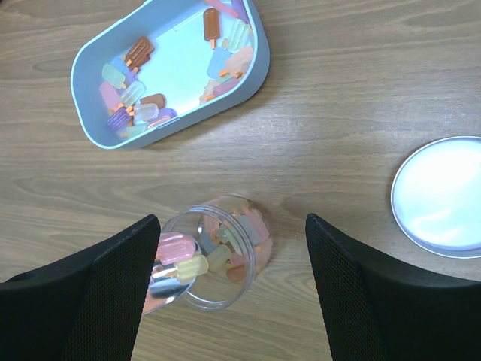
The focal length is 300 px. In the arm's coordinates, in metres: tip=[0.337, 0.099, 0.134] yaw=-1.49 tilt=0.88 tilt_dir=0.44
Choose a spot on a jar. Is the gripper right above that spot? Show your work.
Jar: pixel (231, 246)
Where the gripper would land: (289, 195)
Offset right in the image ≈ -0.029 m
Offset up in the image ≈ -0.032 m
Image right, in the arm's axes = (cos(yaw), sin(yaw)) = (cos(-1.49), sin(-1.49)) = (0.081, -0.997)
Image up, in the arm's axes = (-sin(yaw), cos(yaw)) = (0.997, 0.081)
Move = offset right * image right + offset up * image up = -0.029 * (0.081, -0.997) + (-0.032) * (0.997, 0.081) = (-0.034, 0.026) m
New position = tip + move = (0.337, 0.099) + (-0.034, 0.026) = (0.303, 0.125) m
Distance to move = sqrt((-0.034)^2 + 0.026^2) = 0.043 m
Lined up (within 0.02 m)? 0.043 >= 0.02, so no
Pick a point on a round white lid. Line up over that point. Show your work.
Round white lid: pixel (437, 186)
Where the gripper would land: (289, 195)
Offset right in the image ≈ 0.110 m
Offset up in the image ≈ 0.011 m
Image right, in the arm's axes = (cos(yaw), sin(yaw)) = (cos(-1.49), sin(-1.49)) = (0.081, -0.997)
Image up, in the arm's axes = (-sin(yaw), cos(yaw)) = (0.997, 0.081)
Move = offset right * image right + offset up * image up = 0.110 * (0.081, -0.997) + 0.011 * (0.997, 0.081) = (0.020, -0.109) m
New position = tip + move = (0.337, 0.099) + (0.020, -0.109) = (0.357, -0.010) m
Distance to move = sqrt(0.020^2 + (-0.109)^2) = 0.111 m
Lined up before moving (within 0.02 m)? 0.111 >= 0.02, so no
